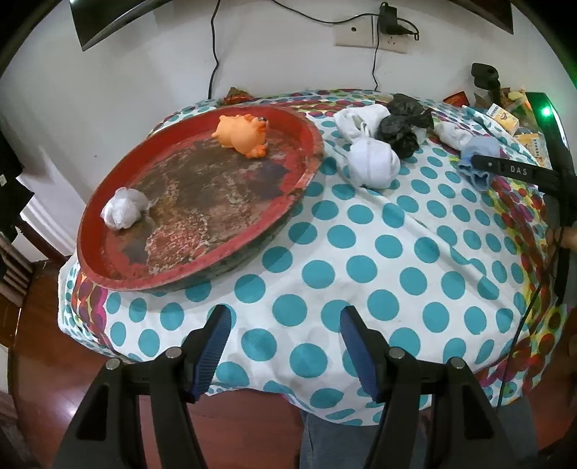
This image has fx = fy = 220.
nearer to lens (pixel (382,325) / pixel (310,88)):
Pixel (382,325).
camera distance difference pixel (175,133) vs pixel (400,215):
0.14 metres.
pixel (396,109) camera range:
0.22 metres.
greater camera distance (pixel (245,165), pixel (426,223)):
Pixel (245,165).
